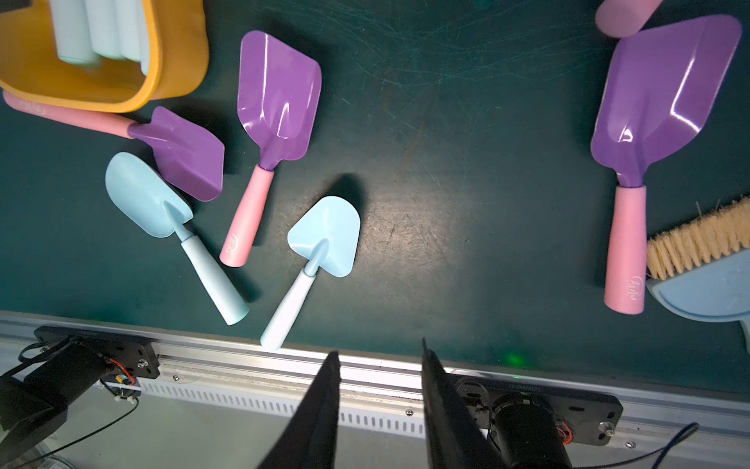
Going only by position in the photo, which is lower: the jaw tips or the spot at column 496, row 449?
the spot at column 496, row 449
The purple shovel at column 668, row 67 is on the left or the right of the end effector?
right
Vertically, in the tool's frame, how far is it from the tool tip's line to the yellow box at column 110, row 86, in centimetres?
8.4 up
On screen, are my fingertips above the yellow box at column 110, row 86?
no
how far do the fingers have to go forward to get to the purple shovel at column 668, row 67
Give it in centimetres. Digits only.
14.1
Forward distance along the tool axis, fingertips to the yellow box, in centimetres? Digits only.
17.2
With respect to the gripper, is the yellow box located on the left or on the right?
left
